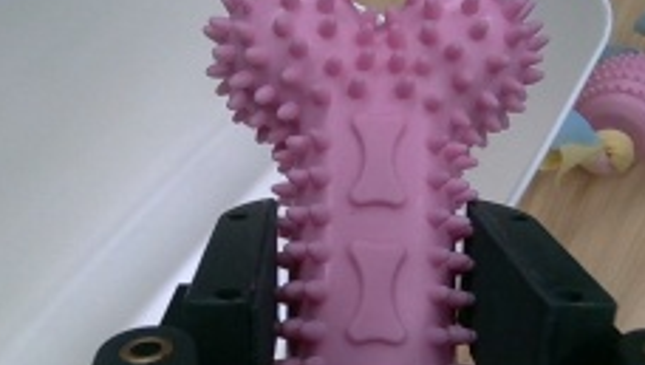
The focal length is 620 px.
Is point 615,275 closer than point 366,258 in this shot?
No

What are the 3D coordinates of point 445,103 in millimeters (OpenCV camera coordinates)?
(18, -12, 92)

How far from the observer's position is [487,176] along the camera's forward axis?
11.71 inches

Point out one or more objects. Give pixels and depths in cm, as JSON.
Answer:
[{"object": "pink spiky bone toy", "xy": [372, 227], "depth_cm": 8.3}]

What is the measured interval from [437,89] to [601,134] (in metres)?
0.25

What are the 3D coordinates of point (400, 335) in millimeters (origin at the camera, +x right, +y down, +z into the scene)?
(10, 20, 78)

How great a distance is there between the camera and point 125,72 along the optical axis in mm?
281

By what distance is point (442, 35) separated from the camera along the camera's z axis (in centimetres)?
9.3

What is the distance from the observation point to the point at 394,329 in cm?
7.8

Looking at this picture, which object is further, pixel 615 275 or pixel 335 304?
pixel 615 275

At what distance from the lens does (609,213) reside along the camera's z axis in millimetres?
329

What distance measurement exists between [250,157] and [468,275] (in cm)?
25.9

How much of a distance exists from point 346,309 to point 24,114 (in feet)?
0.69

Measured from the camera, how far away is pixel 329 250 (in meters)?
0.08

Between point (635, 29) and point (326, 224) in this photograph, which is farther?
point (635, 29)

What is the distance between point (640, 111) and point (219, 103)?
21.7 centimetres

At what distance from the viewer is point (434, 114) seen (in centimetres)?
9.1

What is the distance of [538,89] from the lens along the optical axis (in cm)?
25.2
